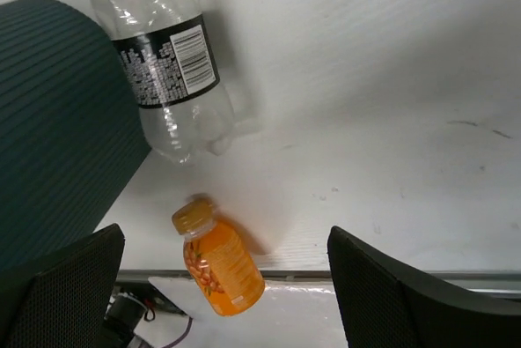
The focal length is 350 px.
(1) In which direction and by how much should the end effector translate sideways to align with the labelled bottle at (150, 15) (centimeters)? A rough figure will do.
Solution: 4 centimeters left.
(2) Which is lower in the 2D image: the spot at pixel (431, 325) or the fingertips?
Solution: The spot at pixel (431, 325).
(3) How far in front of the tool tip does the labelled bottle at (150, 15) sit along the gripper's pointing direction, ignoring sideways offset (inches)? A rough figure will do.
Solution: 4 inches.
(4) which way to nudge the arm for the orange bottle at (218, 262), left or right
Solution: Left.
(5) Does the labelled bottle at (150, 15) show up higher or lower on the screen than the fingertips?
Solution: Higher.
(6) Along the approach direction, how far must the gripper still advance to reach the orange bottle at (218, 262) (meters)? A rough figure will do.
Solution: 0.08 meters.
